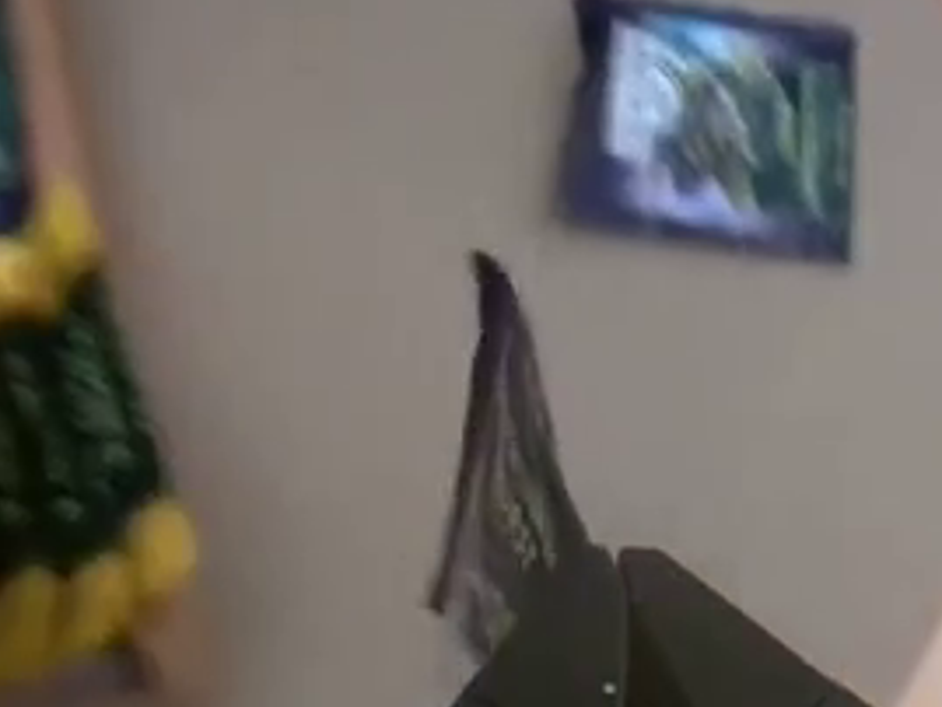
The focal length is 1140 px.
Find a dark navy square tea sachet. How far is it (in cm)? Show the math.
Pixel: (709, 138)
Endpoints: (570, 105), (851, 146)
Span in the image = √((851 − 570)² + (146 − 105)²) = 284 px
Actual span ≈ 7.3 cm
Distance = focal length × actual span / span in the image = 1140 × 7.3 / 284 = 29.3 cm
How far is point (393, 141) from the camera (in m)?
0.274
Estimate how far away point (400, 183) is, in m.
0.272
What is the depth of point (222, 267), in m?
0.259
